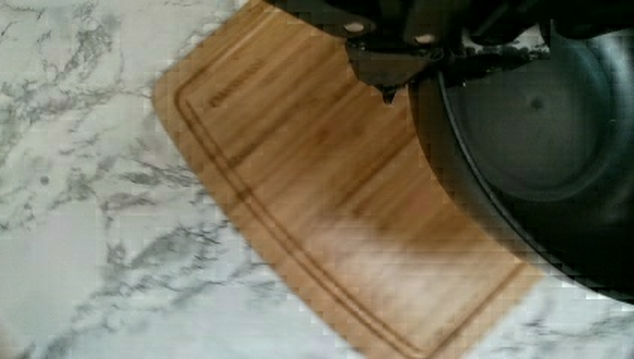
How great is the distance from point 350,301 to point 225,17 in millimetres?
234

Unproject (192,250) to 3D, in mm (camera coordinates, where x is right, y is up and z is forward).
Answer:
(-97, -55, 338)

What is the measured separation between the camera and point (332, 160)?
33.2 cm

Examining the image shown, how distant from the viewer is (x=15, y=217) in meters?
0.337

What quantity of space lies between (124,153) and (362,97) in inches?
7.13

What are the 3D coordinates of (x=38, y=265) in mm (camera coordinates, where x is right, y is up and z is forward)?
(-207, -65, 334)

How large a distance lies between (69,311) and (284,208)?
17.1 cm

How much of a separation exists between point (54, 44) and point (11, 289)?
0.184 m

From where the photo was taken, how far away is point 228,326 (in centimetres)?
33.4

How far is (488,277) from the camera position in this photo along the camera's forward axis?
1.086 feet

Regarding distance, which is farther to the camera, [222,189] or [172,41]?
[172,41]

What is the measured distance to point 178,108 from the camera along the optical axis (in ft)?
1.083

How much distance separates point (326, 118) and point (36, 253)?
23.2 centimetres

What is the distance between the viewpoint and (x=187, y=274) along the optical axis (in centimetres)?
33.7

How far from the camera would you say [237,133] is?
330 mm

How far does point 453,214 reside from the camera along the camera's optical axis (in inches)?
13.14

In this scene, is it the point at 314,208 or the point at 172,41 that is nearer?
the point at 314,208

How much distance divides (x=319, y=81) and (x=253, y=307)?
172 millimetres

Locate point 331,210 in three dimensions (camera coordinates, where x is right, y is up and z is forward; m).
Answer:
(0.005, -0.025, 0.328)

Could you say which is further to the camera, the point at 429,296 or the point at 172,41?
the point at 172,41

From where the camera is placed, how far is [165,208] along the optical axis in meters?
0.341
